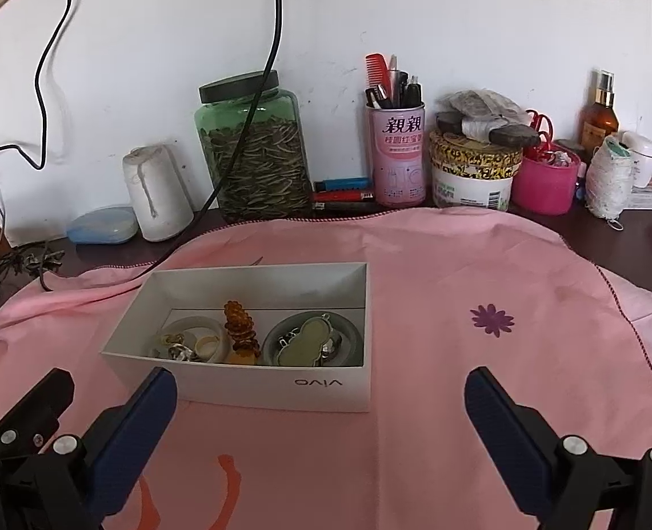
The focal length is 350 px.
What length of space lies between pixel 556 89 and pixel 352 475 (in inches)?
18.82

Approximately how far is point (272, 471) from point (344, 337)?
10.5 cm

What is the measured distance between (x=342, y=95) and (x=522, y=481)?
0.401 meters

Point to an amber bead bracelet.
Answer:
[240,331]

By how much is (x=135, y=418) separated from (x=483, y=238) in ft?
1.065

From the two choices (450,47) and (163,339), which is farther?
(450,47)

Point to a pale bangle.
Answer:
(195, 331)

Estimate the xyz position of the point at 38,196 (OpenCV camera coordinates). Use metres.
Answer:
(-0.499, -0.124, 0.450)

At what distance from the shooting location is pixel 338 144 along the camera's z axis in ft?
1.361

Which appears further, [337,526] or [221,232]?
[221,232]

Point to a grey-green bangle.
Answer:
[312,340]

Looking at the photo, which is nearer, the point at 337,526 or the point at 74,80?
the point at 337,526

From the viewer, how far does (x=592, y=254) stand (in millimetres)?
292

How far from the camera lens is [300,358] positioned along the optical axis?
217 mm

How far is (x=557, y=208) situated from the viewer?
1.155 ft

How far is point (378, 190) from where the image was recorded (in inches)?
15.53

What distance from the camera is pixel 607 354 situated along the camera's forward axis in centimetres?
19.2

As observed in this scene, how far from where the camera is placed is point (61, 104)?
1.185 feet

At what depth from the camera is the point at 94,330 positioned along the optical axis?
0.289 meters

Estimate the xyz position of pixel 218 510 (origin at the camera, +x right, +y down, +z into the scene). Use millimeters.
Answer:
(-61, 139, 157)
